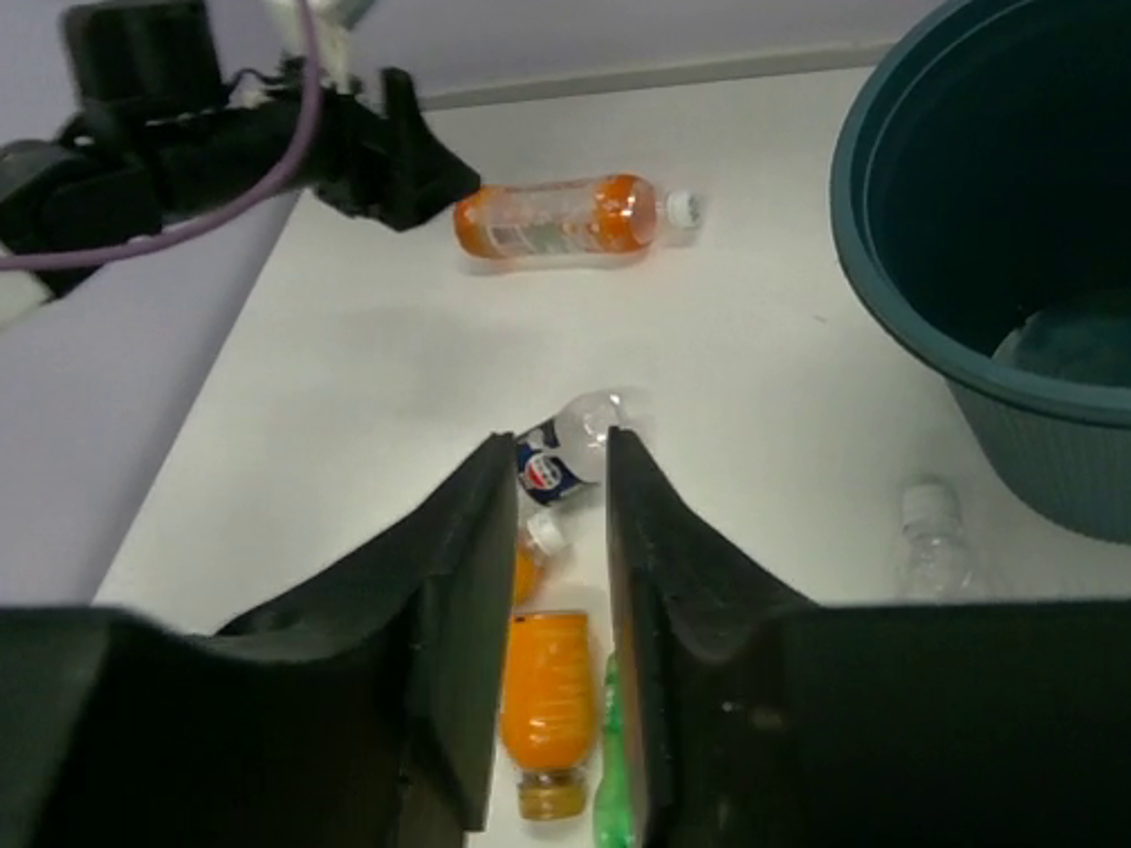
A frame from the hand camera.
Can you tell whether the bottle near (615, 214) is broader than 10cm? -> No.
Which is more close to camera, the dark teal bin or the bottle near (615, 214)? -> dark teal bin
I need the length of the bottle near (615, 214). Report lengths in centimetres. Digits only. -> 21.3
